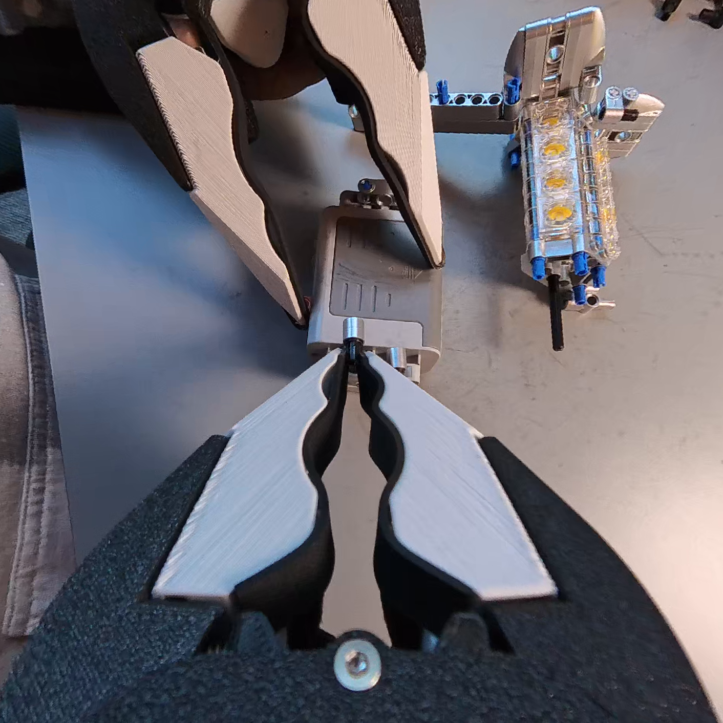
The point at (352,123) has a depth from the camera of 0.24 m.
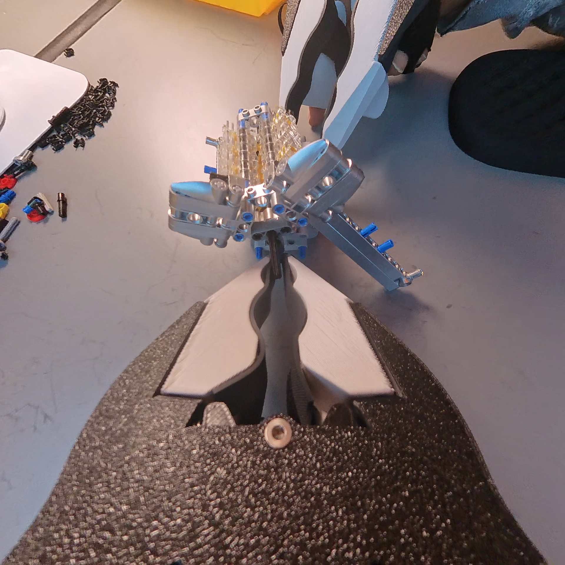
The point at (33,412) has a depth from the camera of 0.16 m.
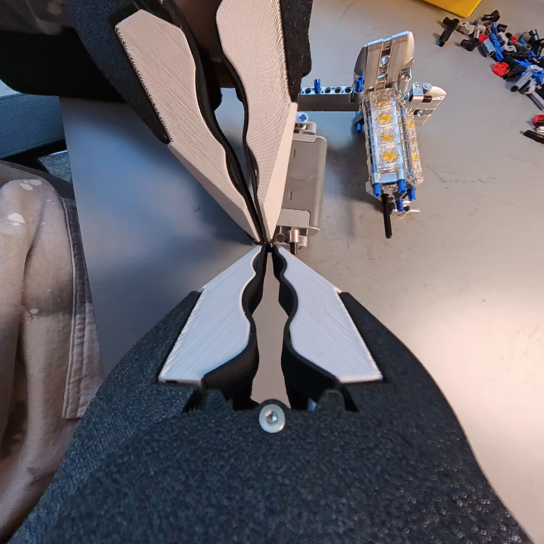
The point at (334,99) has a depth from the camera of 0.18 m.
